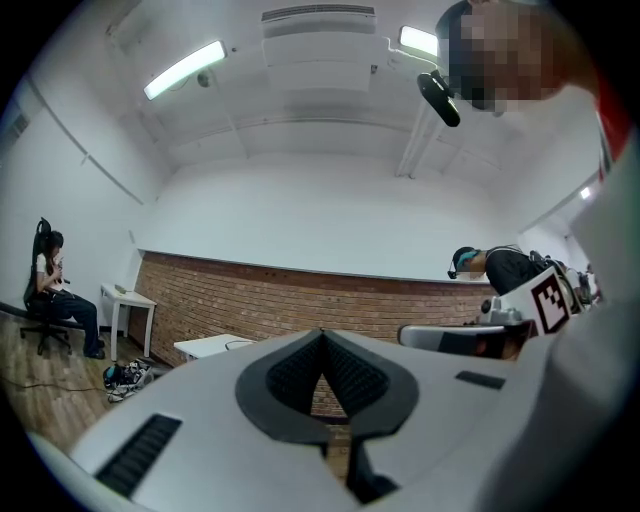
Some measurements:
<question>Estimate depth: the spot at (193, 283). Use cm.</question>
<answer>approx. 147.5 cm</answer>
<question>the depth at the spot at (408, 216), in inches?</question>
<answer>approx. 60.9 in</answer>
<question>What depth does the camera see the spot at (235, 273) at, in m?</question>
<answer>approx. 1.505 m</answer>
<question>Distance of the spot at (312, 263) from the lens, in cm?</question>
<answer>approx. 137.9 cm</answer>
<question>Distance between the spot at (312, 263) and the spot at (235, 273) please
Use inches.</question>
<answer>approx. 33.8 in</answer>
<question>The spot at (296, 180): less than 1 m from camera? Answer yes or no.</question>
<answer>no</answer>
